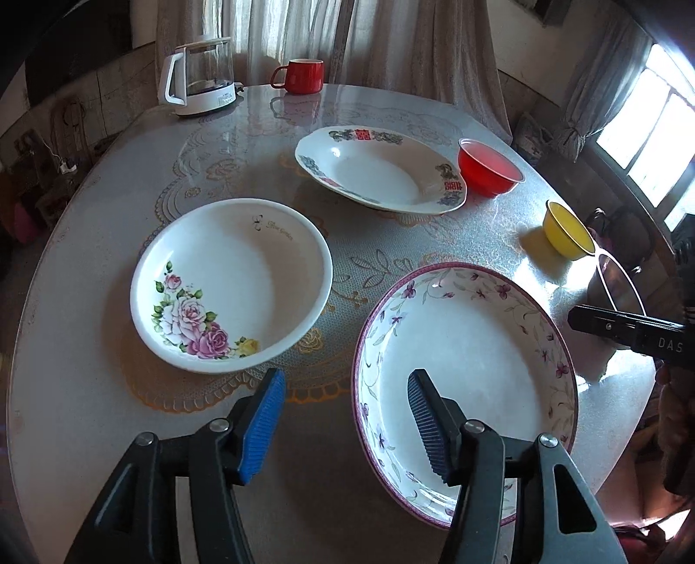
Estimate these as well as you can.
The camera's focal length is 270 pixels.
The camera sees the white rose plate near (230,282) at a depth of 195 mm.
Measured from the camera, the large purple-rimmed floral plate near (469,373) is 169 mm away.
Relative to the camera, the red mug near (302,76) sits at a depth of 433 mm.
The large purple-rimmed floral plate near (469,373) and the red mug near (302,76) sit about 645 mm from each other.
